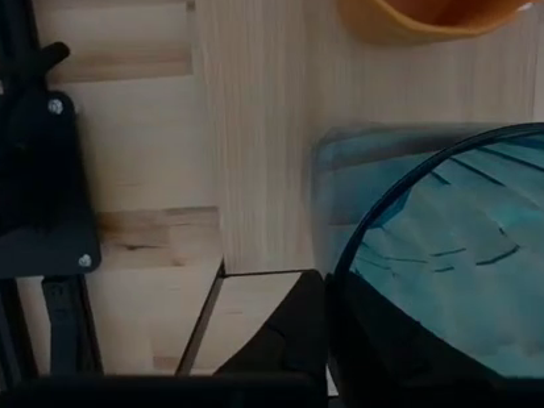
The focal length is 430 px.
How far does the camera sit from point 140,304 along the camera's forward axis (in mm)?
340

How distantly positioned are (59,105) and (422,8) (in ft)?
0.753

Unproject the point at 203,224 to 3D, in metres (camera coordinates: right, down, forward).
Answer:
(-0.051, 0.016, 0.321)

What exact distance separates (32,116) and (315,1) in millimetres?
193

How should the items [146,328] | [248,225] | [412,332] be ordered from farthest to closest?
1. [146,328]
2. [248,225]
3. [412,332]

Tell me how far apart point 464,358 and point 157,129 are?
0.278 metres

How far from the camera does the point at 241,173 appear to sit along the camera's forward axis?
0.264 metres

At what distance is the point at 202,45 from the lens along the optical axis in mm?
249

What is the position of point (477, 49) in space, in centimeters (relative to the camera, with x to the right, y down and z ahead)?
(11.9, -8.9, 24.4)

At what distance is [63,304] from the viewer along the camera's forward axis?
12.38 inches

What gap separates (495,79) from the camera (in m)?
0.248

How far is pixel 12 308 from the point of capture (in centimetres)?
32.6

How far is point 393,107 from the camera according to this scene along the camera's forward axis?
253 mm

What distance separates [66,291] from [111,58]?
0.167 meters

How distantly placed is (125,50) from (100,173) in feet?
0.285

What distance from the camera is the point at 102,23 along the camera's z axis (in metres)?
0.289

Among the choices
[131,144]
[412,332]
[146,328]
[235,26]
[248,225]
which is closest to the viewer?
[412,332]

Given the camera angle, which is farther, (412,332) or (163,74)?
(163,74)

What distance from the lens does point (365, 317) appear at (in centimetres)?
7.5

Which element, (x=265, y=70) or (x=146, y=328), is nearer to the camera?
(x=265, y=70)

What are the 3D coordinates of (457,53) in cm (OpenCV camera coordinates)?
(10.8, -8.7, 24.5)

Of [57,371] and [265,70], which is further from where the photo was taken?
[57,371]

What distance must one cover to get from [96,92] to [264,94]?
0.125 metres
